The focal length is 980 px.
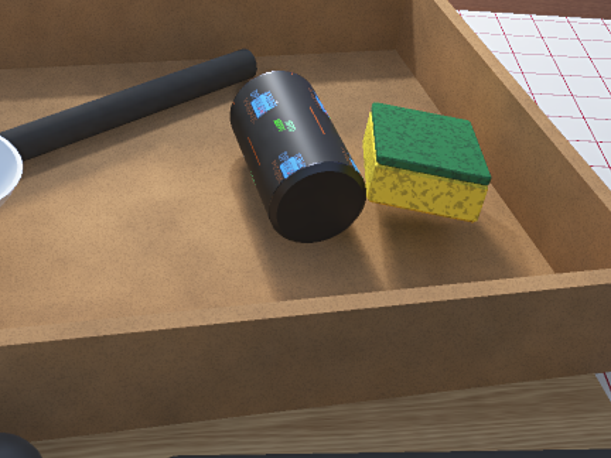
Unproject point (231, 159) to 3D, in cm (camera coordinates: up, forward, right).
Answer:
(5.2, 72.6, -5.5)

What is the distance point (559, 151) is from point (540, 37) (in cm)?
32.6

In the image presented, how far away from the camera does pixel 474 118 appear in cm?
75.8

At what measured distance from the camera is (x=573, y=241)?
25.38 inches

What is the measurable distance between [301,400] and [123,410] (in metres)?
0.100

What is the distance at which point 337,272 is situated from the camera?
641mm

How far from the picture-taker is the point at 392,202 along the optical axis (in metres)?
0.621

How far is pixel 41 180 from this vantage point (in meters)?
0.678

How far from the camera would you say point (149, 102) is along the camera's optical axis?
2.429 ft

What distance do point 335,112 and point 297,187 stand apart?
18.8cm

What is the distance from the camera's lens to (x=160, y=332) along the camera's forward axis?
0.480 metres

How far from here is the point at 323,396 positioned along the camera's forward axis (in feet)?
1.793

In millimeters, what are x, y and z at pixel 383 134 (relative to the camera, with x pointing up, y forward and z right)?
(61, 645, 50)
